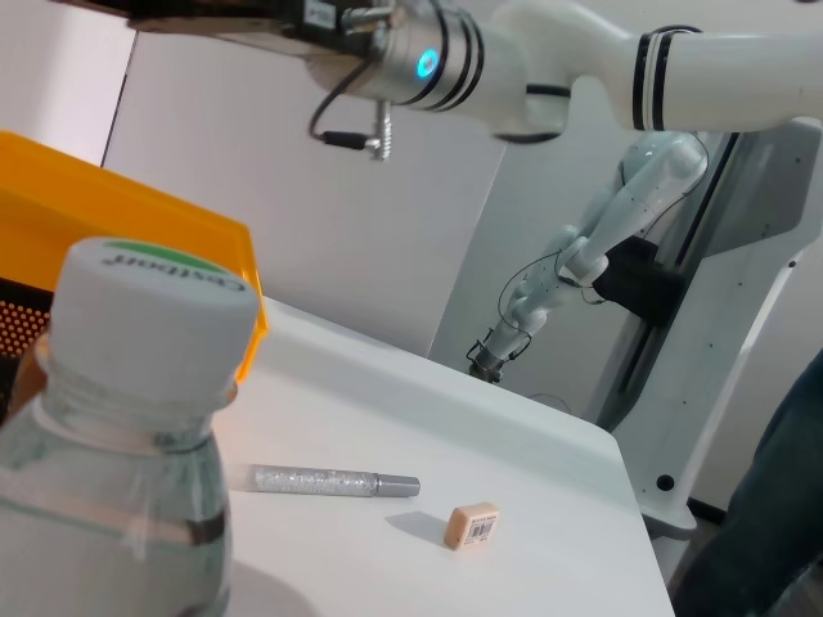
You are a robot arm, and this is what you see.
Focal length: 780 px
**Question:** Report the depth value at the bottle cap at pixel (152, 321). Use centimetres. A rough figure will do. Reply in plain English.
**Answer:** Close to 12 cm.

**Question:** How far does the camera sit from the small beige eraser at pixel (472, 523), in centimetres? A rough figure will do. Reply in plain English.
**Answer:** 45 cm from the camera.

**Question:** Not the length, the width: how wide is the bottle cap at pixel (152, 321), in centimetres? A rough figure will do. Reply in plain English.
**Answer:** Roughly 3 cm.

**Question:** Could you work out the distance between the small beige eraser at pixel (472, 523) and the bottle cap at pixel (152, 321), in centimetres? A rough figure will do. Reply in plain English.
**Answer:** They're about 36 cm apart.

